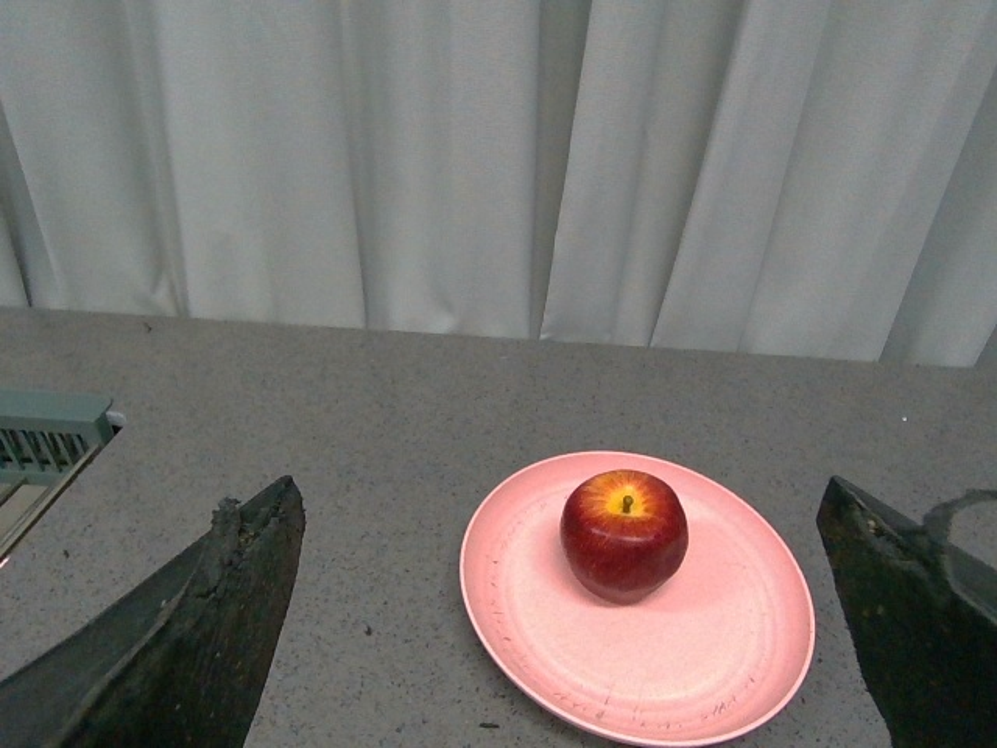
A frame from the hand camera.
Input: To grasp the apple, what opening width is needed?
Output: Just about 3.1in.
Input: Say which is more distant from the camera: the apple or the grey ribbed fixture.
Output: The grey ribbed fixture is the farther one.
